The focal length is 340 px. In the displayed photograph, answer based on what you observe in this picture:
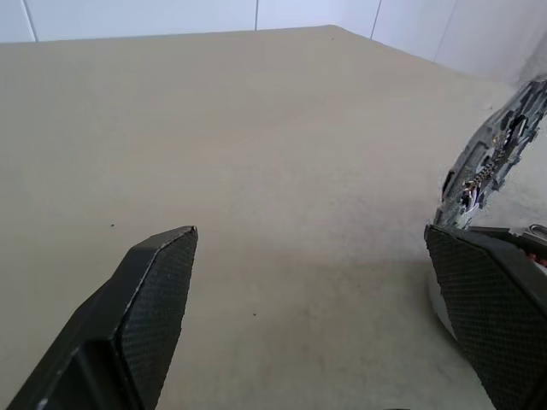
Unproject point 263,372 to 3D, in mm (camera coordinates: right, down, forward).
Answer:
(-5, 78, 157)

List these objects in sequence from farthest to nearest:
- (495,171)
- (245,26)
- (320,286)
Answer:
(245,26)
(320,286)
(495,171)

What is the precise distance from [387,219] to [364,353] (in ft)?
0.38

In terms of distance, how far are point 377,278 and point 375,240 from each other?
0.04m

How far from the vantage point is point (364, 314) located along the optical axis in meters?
0.19

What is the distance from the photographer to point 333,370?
0.16m

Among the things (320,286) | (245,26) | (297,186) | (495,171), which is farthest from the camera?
(245,26)

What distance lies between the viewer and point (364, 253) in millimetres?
226

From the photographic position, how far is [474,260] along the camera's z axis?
0.257 feet

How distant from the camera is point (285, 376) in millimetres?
157

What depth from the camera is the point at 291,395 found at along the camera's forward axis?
5.94 inches

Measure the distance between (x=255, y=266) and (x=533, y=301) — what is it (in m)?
0.16

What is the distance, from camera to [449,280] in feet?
0.30

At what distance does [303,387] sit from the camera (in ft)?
0.51

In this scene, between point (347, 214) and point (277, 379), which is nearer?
point (277, 379)

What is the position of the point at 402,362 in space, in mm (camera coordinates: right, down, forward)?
(66, 79, 170)

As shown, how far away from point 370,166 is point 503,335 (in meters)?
0.25

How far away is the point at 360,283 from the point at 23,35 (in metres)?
0.60

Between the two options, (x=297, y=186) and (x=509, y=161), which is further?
(x=297, y=186)

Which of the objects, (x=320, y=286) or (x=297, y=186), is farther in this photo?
(x=297, y=186)

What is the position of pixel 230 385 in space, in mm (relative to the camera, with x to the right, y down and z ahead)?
(-19, 80, 149)

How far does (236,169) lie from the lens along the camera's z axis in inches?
11.07

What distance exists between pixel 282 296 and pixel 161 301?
0.403ft
